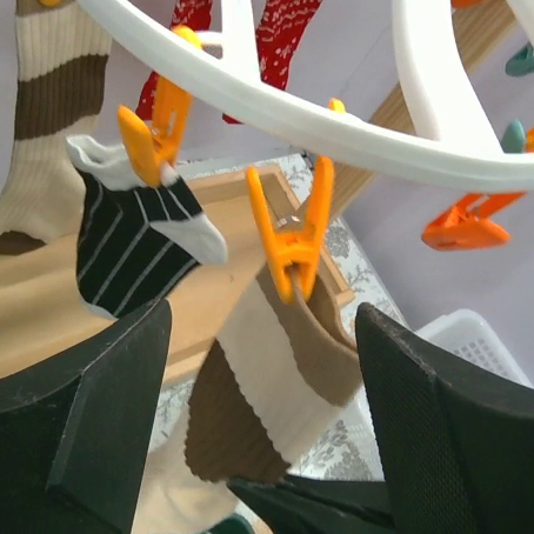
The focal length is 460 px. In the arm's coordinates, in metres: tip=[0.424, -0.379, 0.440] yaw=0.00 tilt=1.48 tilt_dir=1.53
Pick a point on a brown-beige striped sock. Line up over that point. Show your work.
Brown-beige striped sock: pixel (279, 374)
Spot straight below the gripper: (94, 482)
Offset right in the image ~ 0.030 m
Offset up in the image ~ -0.002 m
Image right, in the arm's axes = (cos(yaw), sin(yaw)) = (cos(0.00), sin(0.00)) = (1.000, 0.000)
Image up, in the arm's axes = (-sin(yaw), cos(yaw)) = (0.000, 1.000)
Move = offset right * image right + offset up * image up = 0.030 * (1.000, 0.000) + (-0.002) * (0.000, 1.000) = (0.030, -0.002) m
Goal = tip + move = (0.424, -0.379) + (0.030, -0.002) = (0.454, -0.381) m
Distance to move = sqrt(0.030**2 + (-0.002)**2) = 0.030 m
Lined up already (within 0.02 m)? 0.030 >= 0.02, so no
